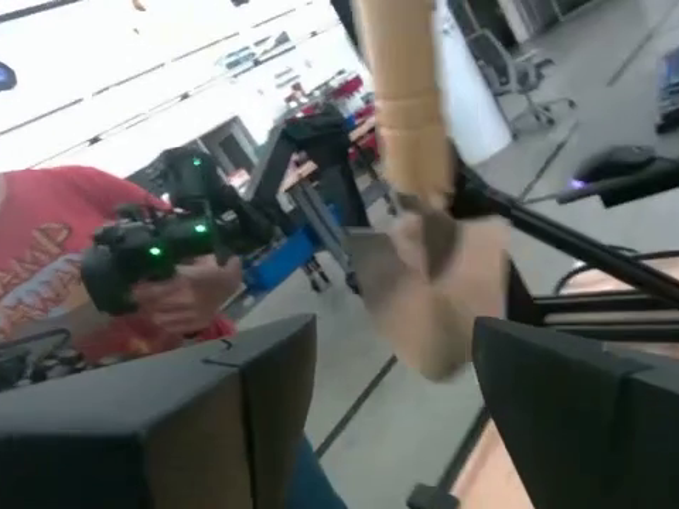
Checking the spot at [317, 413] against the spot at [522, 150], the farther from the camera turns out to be the spot at [522, 150].
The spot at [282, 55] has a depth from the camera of 14.1 ft.
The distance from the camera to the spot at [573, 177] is 2.6 ft.
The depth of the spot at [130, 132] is 12.9 ft.
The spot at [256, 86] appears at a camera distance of 14.0 ft.
